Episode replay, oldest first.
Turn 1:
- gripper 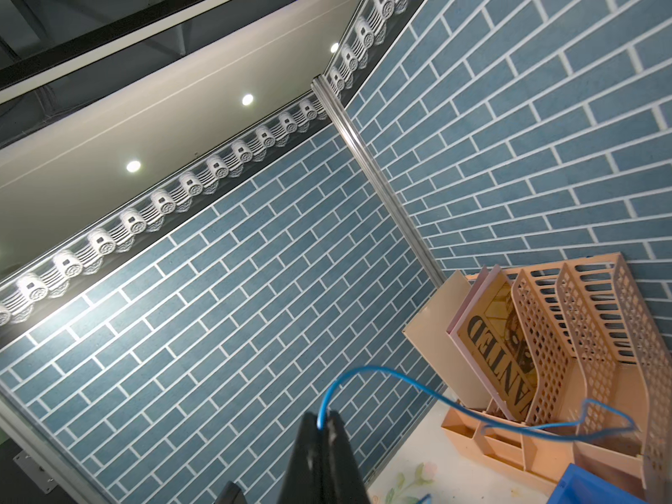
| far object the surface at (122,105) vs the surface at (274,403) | The surface at (274,403) |
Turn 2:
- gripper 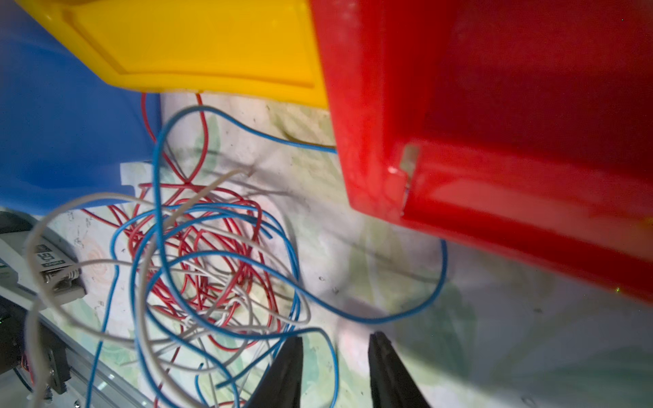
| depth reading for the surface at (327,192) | 101 millimeters |
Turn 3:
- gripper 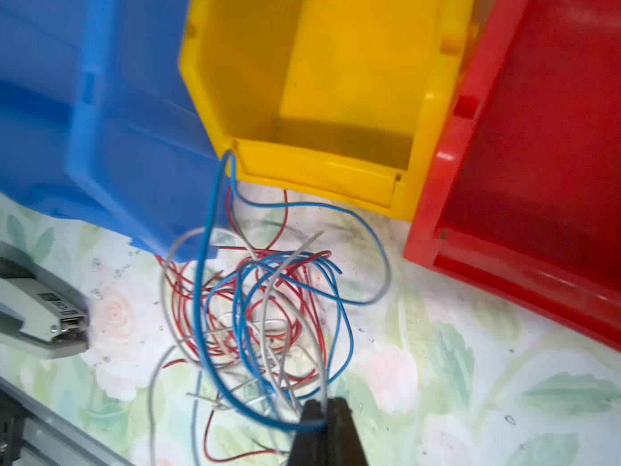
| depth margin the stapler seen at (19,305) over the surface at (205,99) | 117 millimeters |
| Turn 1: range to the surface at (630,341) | 520 millimeters |
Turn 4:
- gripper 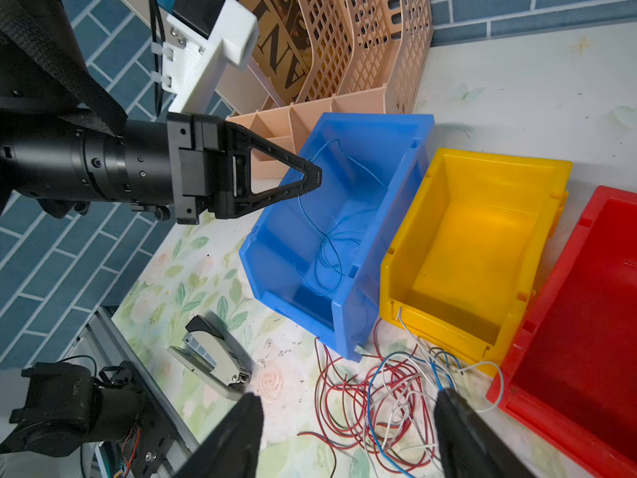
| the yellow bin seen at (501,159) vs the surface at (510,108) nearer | The yellow bin seen at (501,159) |
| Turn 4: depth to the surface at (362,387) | 291 millimeters |
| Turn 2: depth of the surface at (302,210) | 108 millimeters |
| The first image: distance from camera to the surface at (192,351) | 666 millimeters |
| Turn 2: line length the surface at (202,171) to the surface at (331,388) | 131 millimeters |
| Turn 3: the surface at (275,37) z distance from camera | 184 millimeters |
